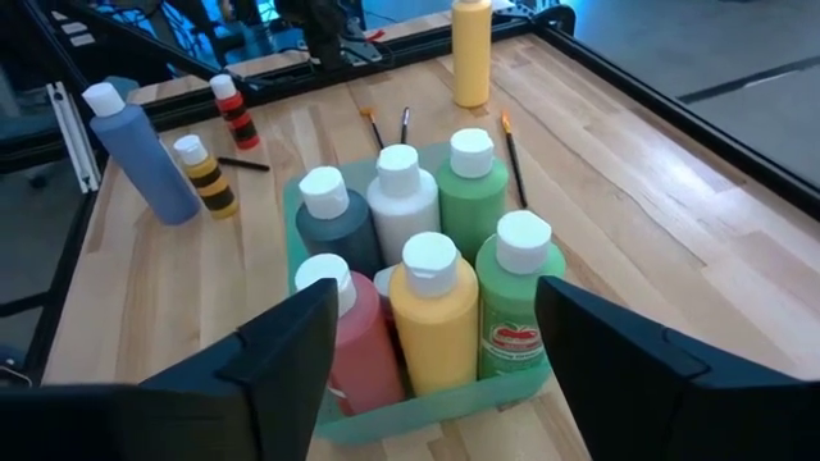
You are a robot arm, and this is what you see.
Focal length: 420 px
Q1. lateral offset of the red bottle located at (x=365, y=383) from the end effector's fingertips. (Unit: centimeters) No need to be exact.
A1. left by 4 centimeters

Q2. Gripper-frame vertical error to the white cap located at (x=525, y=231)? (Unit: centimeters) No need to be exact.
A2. down by 2 centimeters

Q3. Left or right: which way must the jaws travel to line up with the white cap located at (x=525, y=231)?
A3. right

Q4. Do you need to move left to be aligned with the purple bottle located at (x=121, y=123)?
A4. yes

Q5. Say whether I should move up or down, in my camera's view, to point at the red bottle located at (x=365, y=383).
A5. down

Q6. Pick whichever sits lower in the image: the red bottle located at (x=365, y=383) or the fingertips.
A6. the red bottle located at (x=365, y=383)

